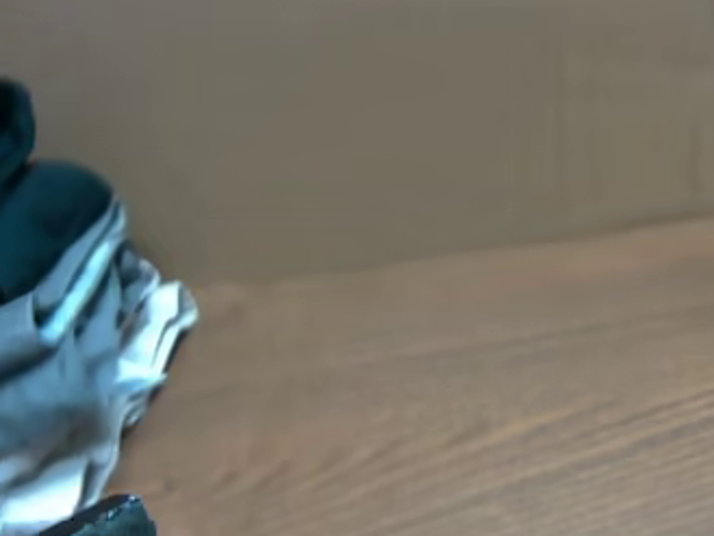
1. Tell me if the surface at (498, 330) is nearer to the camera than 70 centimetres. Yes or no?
yes
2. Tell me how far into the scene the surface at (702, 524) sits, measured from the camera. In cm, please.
The camera is 31.7 centimetres from the surface at (702, 524).
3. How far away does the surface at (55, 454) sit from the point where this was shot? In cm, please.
40.3 centimetres.
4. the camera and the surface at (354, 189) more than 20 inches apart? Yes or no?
yes
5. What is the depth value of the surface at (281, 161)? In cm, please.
Roughly 59.4 centimetres.
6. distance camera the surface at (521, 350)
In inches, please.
I'd estimate 18.9 inches.
